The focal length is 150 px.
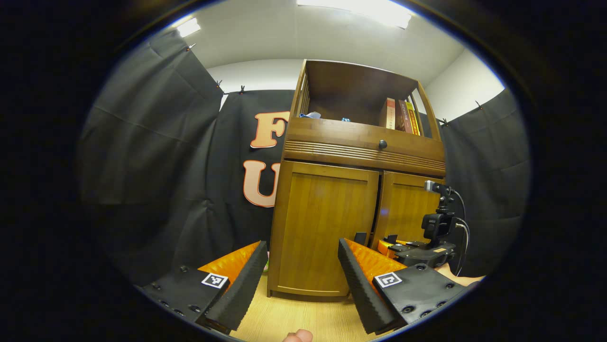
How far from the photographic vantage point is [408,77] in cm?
47.2

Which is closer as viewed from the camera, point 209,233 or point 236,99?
point 209,233

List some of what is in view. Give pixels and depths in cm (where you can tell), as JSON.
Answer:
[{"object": "small dark knob", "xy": [382, 144], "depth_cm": 38.4}, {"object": "shoe cabinet", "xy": [332, 142], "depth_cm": 41.7}, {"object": "light wooden floor", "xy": [303, 318]}]

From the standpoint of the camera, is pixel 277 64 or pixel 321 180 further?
pixel 277 64

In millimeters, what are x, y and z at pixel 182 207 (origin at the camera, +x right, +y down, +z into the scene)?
(-713, 233, 666)

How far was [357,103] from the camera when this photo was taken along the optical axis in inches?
32.20

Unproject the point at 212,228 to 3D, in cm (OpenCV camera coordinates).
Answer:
(-63.0, 43.8, 85.2)

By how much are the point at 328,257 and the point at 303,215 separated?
0.556ft

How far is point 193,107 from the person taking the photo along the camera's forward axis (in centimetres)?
68.6

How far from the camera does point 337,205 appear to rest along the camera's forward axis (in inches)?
15.54

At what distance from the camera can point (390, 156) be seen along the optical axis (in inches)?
15.47

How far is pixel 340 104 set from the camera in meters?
0.828

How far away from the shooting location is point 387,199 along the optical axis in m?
0.381

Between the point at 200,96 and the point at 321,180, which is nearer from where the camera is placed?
the point at 321,180

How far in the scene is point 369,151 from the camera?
0.402 meters

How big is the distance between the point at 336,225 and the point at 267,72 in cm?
166.2

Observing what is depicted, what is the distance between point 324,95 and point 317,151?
0.613 meters

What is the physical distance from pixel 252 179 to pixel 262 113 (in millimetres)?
542
